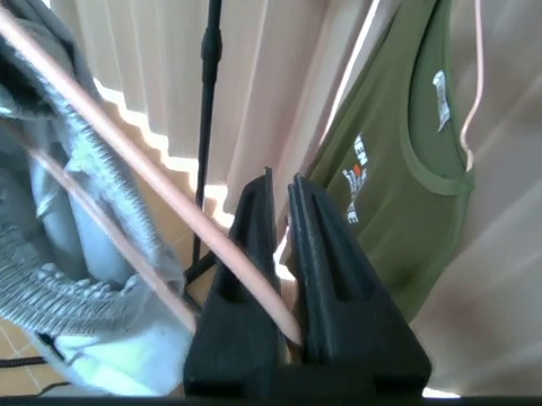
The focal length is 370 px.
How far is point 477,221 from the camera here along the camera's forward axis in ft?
2.226

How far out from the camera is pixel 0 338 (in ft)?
3.256

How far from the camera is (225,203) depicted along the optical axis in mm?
1229

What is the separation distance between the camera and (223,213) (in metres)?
1.262

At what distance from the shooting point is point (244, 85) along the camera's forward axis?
2.727 ft

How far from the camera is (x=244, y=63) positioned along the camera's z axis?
31.01 inches
